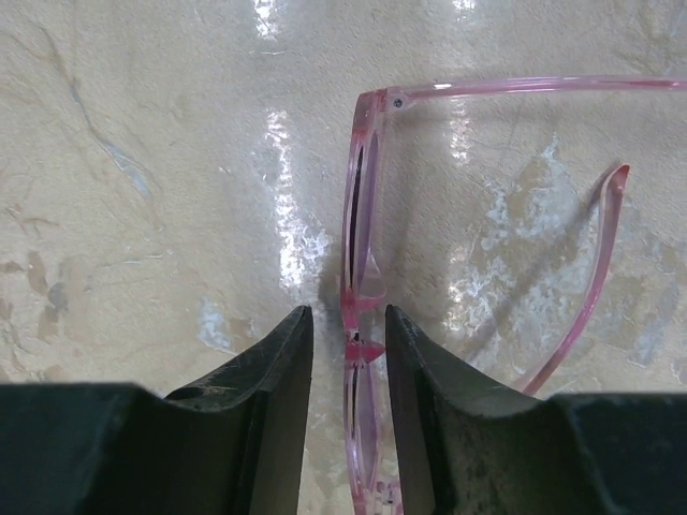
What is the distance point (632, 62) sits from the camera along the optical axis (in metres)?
0.128

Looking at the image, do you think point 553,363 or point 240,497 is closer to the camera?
point 240,497

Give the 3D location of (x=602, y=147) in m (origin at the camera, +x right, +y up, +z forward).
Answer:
(0.082, 0.038, 0.136)

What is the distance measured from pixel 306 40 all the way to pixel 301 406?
4.42 inches

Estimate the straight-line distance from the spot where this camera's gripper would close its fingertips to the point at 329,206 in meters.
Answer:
0.039

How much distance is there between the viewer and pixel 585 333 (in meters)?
0.158

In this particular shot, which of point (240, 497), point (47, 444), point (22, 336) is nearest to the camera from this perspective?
point (47, 444)

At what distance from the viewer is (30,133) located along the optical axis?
0.156 meters

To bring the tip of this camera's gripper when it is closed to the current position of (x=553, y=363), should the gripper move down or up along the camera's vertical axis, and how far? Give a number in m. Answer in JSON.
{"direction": "down", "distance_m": 0.021}

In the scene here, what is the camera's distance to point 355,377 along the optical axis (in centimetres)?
17.3

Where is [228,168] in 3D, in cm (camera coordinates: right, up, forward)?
(-4.5, 3.4, 15.2)

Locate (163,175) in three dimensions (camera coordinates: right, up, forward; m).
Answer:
(-0.070, 0.033, 0.156)

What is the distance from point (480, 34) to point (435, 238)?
0.219ft

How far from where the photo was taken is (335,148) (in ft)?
0.479

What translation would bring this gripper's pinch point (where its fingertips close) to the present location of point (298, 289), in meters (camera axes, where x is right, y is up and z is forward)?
(-0.019, 0.008, 0.015)

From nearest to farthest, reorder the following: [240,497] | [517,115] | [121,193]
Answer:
[240,497] < [517,115] < [121,193]

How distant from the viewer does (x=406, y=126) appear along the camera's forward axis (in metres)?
0.141

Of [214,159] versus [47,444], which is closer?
[47,444]

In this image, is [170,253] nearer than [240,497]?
No

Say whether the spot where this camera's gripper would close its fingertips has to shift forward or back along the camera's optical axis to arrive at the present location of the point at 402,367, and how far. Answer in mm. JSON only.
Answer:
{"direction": "back", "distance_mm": 58}

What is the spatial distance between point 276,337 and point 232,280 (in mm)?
64

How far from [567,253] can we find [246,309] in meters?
0.123

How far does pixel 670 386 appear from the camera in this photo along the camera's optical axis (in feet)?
0.529

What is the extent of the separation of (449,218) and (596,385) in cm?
9.0

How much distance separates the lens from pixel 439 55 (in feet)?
0.436

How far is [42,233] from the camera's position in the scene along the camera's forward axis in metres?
0.169
